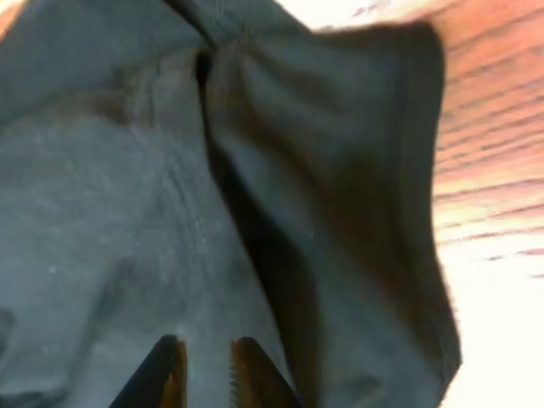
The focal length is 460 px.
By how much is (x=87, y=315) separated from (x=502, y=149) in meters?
0.18

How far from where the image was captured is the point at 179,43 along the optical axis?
15.9 cm

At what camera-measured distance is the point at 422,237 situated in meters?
0.17

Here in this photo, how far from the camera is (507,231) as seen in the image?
6.58 inches

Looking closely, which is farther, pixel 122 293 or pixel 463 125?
pixel 122 293

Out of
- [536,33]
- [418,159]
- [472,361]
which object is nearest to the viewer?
[536,33]

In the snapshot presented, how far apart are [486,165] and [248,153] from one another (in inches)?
3.03

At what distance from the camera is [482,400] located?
19.9 centimetres

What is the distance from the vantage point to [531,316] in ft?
0.59

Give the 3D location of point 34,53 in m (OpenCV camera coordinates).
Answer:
(-0.094, -0.060, 0.170)

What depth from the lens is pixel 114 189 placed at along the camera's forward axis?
174 mm

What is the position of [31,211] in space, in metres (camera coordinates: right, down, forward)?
(-0.103, 0.003, 0.185)

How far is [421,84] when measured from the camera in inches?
5.92

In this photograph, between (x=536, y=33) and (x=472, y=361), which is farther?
(x=472, y=361)

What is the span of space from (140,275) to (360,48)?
0.406 ft

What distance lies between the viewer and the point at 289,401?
6.7 cm

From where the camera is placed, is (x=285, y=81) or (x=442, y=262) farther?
(x=442, y=262)

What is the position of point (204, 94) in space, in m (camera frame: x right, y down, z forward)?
(-0.024, -0.038, 0.157)

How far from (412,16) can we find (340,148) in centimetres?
4.6

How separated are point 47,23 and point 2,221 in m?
0.09

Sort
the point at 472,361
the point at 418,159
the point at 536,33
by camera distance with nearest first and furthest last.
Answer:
the point at 536,33
the point at 418,159
the point at 472,361

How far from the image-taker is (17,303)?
0.21 meters
